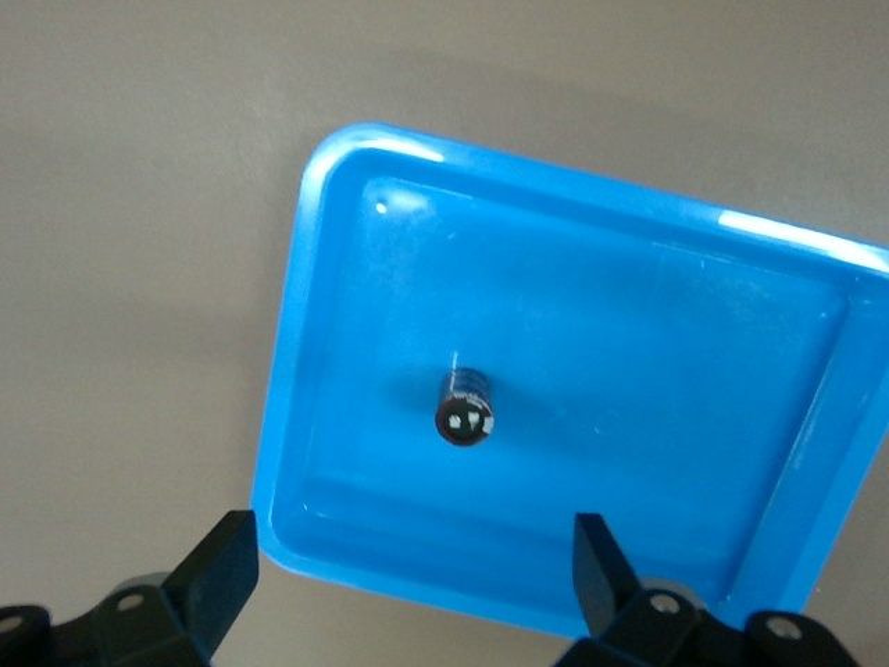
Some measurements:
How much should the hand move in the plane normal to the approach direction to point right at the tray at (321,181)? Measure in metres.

left by 0.054 metres / up by 0.132 metres

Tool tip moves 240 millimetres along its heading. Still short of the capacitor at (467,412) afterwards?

no

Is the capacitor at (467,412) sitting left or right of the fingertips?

right

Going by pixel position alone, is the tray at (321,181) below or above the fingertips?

above

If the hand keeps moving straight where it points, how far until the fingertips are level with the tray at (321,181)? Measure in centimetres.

11.7 centimetres

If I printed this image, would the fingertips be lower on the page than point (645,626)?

no

